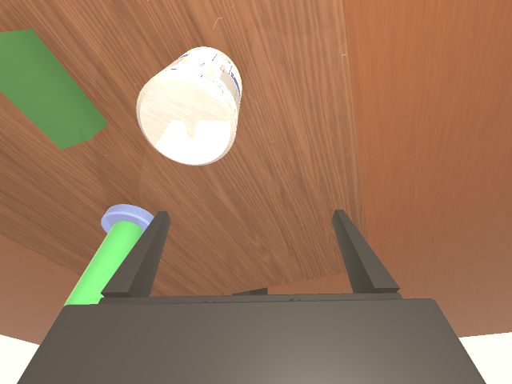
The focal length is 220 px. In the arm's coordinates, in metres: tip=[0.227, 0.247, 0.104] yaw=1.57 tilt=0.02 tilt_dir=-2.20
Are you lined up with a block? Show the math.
Block: pixel (46, 90)
Going straight down, the gripper lands at: (253, 111)
Offset right in the image ≈ -0.200 m
Offset up in the image ≈ 0.035 m
Image right, in the arm's axes = (cos(yaw), sin(yaw)) = (cos(1.57), sin(1.57)) = (0.001, 1.000)
Image up, in the arm's axes = (-sin(yaw), cos(yaw)) = (-1.000, 0.001)
Move = offset right × image right + offset up × image up = -0.200 × (0.001, 1.000) + 0.035 × (-1.000, 0.001) = (-0.035, -0.200) m
New position = tip + move = (0.227, 0.247) + (-0.035, -0.200) = (0.192, 0.047) m
Length of the move = √((-0.035)² + (-0.200)²) = 0.203 m
Lined up (within 0.02 m)? 0.203 ≥ 0.02, so no
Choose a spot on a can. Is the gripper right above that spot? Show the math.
Can: pixel (192, 107)
Going straight down, the gripper lands at: (253, 111)
Offset right in the image ≈ -0.042 m
Offset up in the image ≈ 0.045 m
Image right, in the arm's axes = (cos(yaw), sin(yaw)) = (cos(1.57), sin(1.57)) = (0.001, 1.000)
Image up, in the arm's axes = (-sin(yaw), cos(yaw)) = (-1.000, 0.001)
Move = offset right × image right + offset up × image up = -0.042 × (0.001, 1.000) + 0.045 × (-1.000, 0.001) = (-0.045, -0.042) m
New position = tip + move = (0.227, 0.247) + (-0.045, -0.042) = (0.182, 0.205) m
Length of the move = √((-0.045)² + (-0.042)²) = 0.062 m
Lined up (within 0.02 m)? 0.062 ≥ 0.02, so no
